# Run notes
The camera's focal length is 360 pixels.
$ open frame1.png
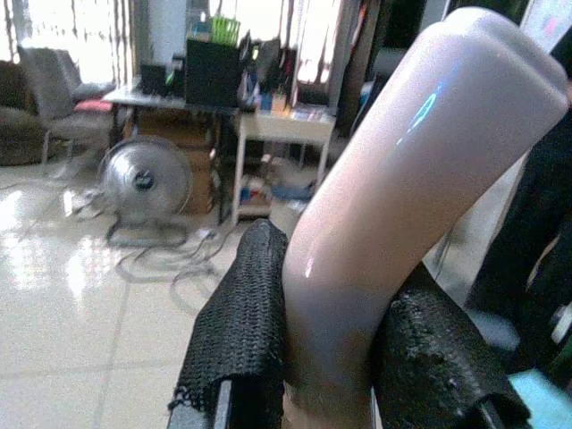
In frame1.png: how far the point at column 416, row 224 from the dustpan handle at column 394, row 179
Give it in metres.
Measured in 3D, the distance from the point at column 416, row 224 to the dustpan handle at column 394, row 179 is 0.009 metres.
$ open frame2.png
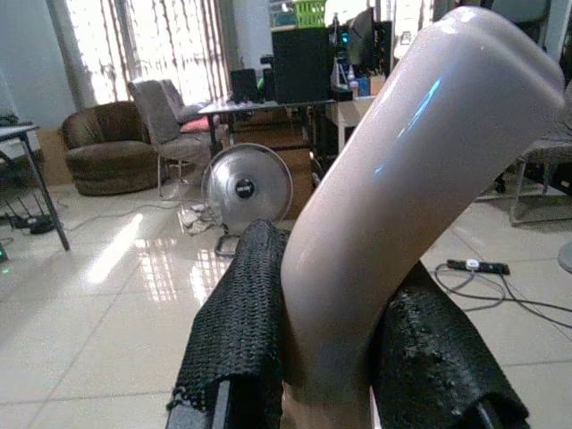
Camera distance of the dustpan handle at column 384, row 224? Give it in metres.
The dustpan handle at column 384, row 224 has a depth from the camera of 0.061 metres.
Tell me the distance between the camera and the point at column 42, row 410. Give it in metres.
The scene depth at the point at column 42, row 410 is 0.973 metres.
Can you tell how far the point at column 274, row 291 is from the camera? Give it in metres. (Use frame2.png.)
Relative to the camera, the point at column 274, row 291 sits at a depth of 0.068 metres.
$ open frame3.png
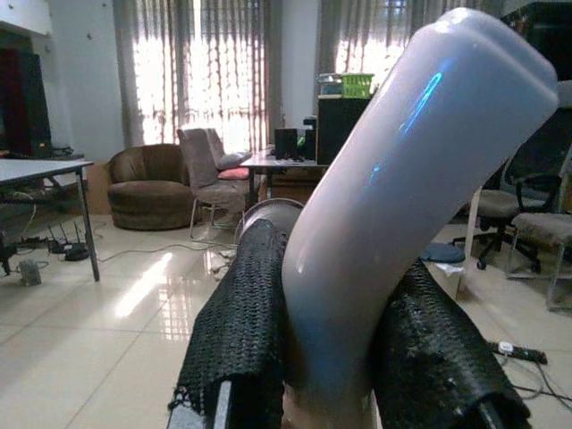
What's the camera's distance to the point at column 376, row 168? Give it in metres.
The estimated depth of the point at column 376, row 168 from the camera is 0.064 metres.
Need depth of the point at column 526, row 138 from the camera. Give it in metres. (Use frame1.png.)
Relative to the camera, the point at column 526, row 138 sits at a depth of 0.063 metres.
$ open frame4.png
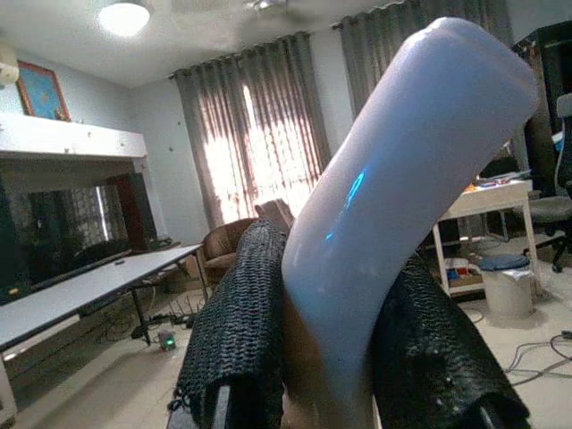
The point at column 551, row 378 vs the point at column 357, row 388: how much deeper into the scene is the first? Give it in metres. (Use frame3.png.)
The offset in depth of the point at column 551, row 378 relative to the point at column 357, row 388 is 1.126 metres.
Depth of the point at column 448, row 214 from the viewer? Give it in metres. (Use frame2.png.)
Judging by eye, the point at column 448, row 214 is 0.064 metres from the camera.
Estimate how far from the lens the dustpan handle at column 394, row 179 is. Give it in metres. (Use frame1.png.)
The dustpan handle at column 394, row 179 sits 0.061 metres from the camera.
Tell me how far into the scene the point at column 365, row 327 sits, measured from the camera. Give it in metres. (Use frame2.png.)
The point at column 365, row 327 has a depth from the camera of 0.067 metres.
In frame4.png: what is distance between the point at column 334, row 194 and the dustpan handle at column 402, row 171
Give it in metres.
Taking depth into account, the point at column 334, row 194 and the dustpan handle at column 402, row 171 are 0.013 metres apart.
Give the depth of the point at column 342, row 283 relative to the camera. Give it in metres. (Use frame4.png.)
The scene depth at the point at column 342, row 283 is 0.066 metres.
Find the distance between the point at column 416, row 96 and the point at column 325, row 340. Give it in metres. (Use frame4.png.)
Straight-line distance, the point at column 416, row 96 to the point at column 325, row 340: 0.048 metres.
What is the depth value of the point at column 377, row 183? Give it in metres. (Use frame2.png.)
From the lens, the point at column 377, row 183 is about 0.062 metres away.
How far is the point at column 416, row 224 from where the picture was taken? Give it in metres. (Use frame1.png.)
Judging by eye, the point at column 416, row 224 is 0.062 metres from the camera.
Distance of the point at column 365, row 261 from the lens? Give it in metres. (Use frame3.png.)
The point at column 365, row 261 has a depth from the camera of 0.063 metres.
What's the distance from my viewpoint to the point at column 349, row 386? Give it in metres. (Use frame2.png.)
The point at column 349, row 386 lies at roughly 0.072 metres from the camera.
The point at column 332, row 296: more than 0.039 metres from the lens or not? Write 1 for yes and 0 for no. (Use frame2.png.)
1
